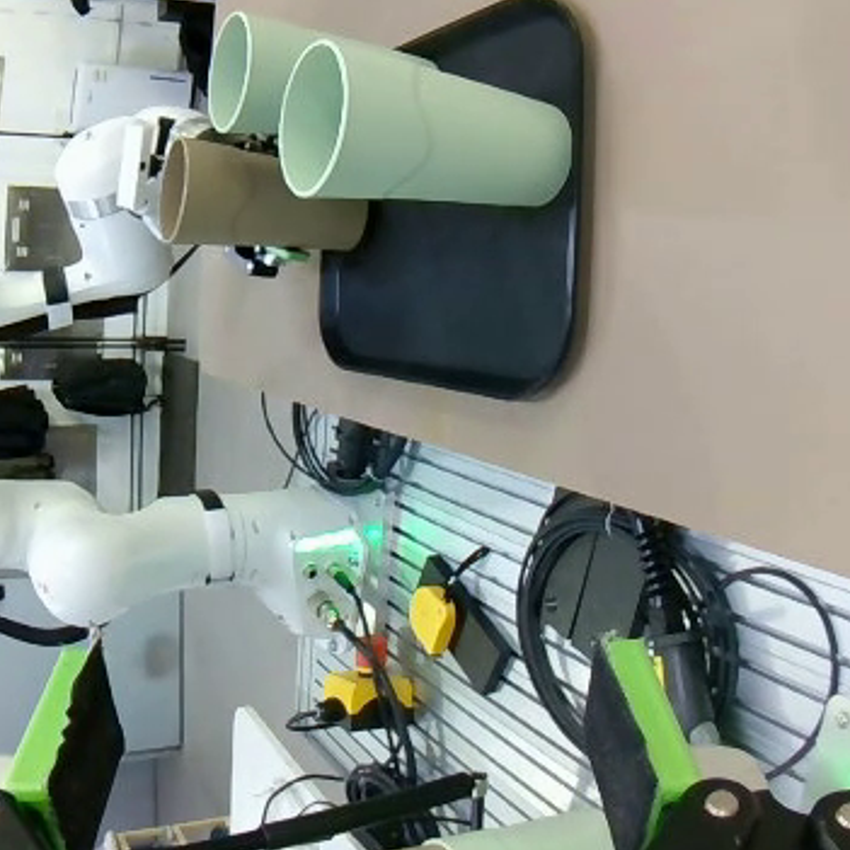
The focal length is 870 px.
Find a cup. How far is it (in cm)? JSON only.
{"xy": [386, 127], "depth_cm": 42.8}
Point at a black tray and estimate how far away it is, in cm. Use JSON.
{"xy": [456, 296], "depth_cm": 61.2}
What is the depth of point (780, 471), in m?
0.37
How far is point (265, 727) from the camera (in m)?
1.21
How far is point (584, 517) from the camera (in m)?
0.67
